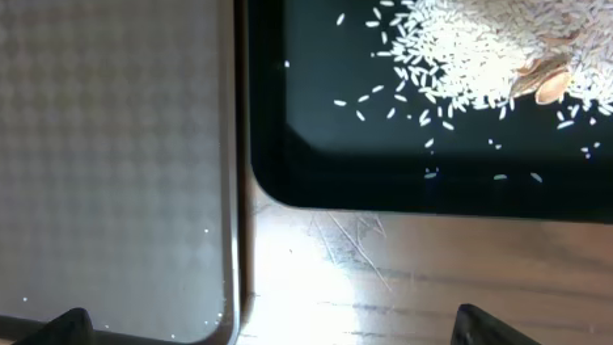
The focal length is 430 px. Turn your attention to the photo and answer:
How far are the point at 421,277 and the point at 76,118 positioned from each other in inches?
9.27

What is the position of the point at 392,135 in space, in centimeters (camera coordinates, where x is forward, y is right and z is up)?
(23.6, 4.5, 2.0)

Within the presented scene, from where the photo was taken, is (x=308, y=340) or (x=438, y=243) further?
(x=308, y=340)

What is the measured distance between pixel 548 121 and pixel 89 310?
12.20 inches

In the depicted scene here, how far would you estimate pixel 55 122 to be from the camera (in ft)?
0.87

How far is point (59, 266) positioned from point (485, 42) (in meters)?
0.30

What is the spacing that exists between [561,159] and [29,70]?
0.32 meters

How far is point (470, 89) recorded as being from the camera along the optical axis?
8.85 inches

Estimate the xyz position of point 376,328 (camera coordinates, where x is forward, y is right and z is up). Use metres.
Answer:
(0.261, 0.042, -0.095)

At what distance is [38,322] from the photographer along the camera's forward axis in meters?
0.30

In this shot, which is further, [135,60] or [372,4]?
[135,60]

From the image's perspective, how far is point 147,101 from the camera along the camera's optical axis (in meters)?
0.25

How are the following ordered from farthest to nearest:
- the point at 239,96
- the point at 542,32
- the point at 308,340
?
the point at 308,340, the point at 239,96, the point at 542,32

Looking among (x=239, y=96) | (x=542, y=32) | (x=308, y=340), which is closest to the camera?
(x=542, y=32)

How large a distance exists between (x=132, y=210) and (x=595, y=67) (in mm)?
265

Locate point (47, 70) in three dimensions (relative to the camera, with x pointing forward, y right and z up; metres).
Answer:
(0.260, -0.167, 0.066)

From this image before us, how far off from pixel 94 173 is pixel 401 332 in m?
0.22

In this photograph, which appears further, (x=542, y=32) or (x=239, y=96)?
(x=239, y=96)

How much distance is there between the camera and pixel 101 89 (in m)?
0.26

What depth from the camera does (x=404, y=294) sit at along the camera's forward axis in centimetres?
25.4

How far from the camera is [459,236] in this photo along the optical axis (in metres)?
0.24

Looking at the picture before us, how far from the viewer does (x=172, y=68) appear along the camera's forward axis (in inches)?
9.74

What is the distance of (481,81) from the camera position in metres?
0.22
